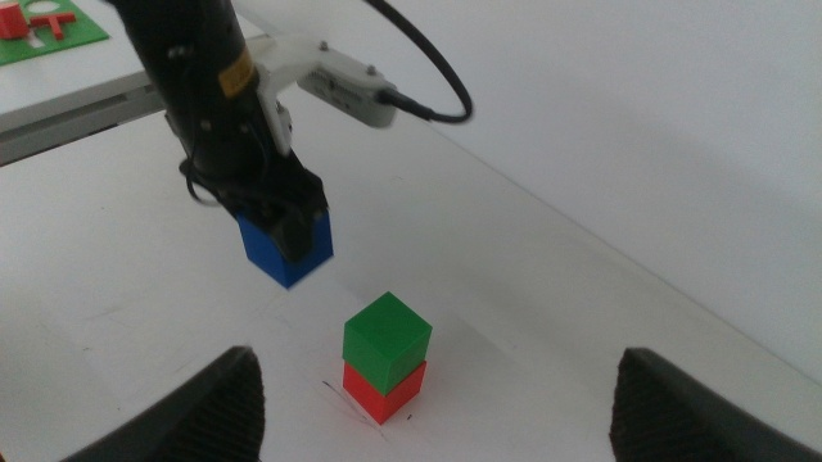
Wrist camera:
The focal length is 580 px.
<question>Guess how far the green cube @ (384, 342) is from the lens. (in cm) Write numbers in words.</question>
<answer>forty-four centimetres</answer>
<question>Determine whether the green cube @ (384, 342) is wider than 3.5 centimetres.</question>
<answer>yes</answer>
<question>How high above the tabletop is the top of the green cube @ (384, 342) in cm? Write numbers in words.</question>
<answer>eleven centimetres</answer>
